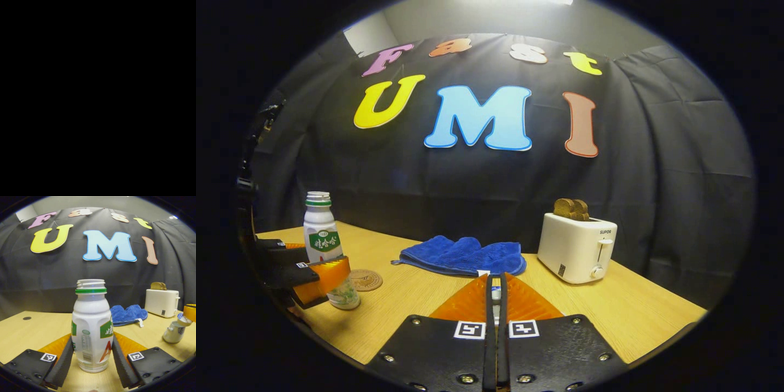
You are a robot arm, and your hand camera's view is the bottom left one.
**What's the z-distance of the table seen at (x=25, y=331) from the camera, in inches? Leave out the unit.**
9.5

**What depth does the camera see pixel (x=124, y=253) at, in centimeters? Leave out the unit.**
54.2

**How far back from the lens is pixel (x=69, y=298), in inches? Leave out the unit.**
20.8

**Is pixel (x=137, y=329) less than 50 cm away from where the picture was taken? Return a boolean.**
true

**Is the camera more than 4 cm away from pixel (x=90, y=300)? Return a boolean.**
true

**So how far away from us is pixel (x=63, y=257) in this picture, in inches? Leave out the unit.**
19.1

